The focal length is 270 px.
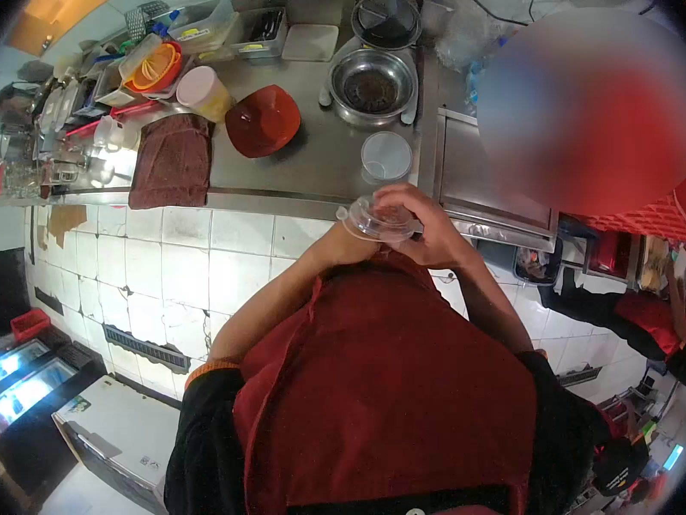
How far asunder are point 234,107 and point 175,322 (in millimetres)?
1551

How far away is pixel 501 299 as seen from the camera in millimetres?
351

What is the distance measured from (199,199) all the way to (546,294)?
207.4 cm

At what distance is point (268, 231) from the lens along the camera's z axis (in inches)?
56.87

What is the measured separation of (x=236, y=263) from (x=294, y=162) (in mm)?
1039

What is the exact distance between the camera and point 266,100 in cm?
52.1

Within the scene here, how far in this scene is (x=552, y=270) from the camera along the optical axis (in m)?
1.076

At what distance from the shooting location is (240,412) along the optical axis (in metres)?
0.182

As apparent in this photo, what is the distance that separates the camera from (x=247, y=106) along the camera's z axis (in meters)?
0.524

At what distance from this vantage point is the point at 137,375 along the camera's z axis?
1519 millimetres

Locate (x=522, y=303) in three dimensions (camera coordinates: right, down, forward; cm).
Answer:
(124.9, 31.5, 151.1)

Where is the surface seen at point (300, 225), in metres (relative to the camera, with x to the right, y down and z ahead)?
(-0.236, -0.180, 1.455)

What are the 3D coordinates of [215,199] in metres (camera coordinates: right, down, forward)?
(-0.314, -0.145, 0.590)

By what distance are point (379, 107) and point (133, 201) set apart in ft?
2.395

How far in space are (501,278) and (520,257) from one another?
53.6cm

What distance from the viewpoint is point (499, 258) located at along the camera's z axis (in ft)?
4.798

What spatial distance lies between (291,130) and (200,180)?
271mm

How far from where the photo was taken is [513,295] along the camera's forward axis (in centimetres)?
152.1
